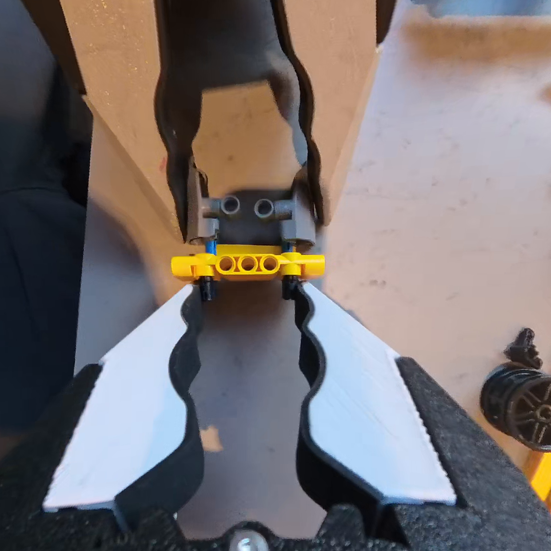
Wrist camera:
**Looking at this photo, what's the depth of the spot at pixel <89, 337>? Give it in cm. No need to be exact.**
about 16cm

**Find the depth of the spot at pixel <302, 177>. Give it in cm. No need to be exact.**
about 15cm

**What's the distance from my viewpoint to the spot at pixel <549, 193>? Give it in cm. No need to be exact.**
about 17cm

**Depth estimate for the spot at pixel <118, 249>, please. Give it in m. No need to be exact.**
about 0.16m

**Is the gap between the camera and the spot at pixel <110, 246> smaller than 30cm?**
yep

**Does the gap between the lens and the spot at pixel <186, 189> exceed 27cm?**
nope

